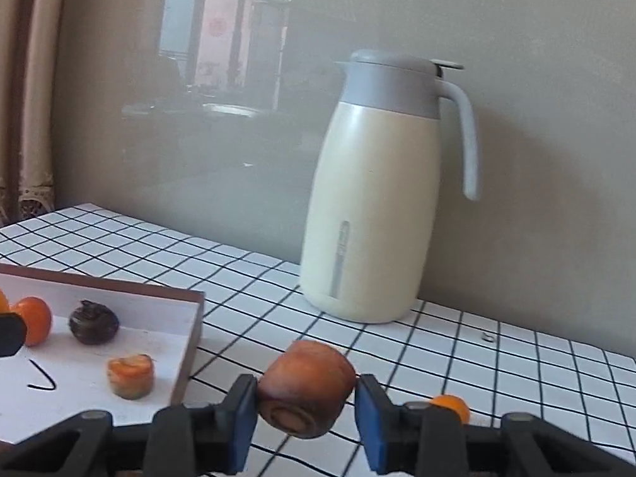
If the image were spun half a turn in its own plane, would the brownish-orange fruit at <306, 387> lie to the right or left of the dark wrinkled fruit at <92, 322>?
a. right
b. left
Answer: b. left
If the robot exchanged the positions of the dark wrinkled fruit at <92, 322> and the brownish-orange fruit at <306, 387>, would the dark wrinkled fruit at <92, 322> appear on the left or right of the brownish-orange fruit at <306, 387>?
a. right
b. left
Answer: a. right
